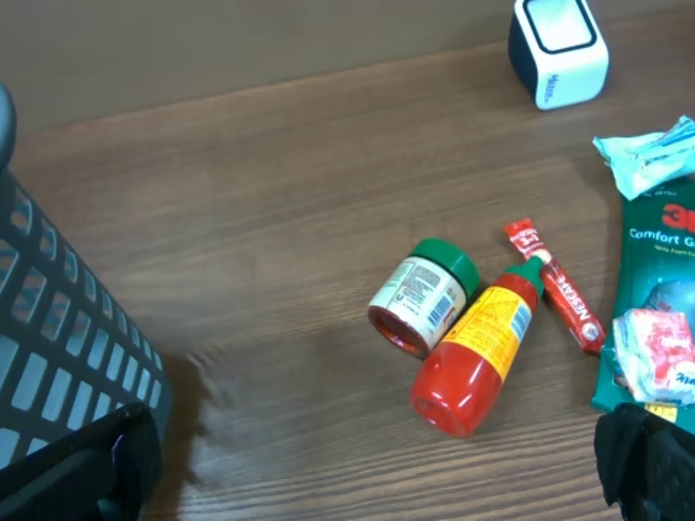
Question: Along the gripper's forward direction, how far do the fingertips have left to the green cap located at (x=526, y=269)? No need to be exact.
Answer: Close to 302 mm.

Question: Along the gripper's forward direction, how far do the fingertips have left to the green lid located at (x=436, y=251)? No need to be exact.
Answer: Close to 290 mm.

Question: Which way is the green cap located at (x=526, y=269), left or right of the gripper jaws?
Answer: Right for the green cap located at (x=526, y=269).

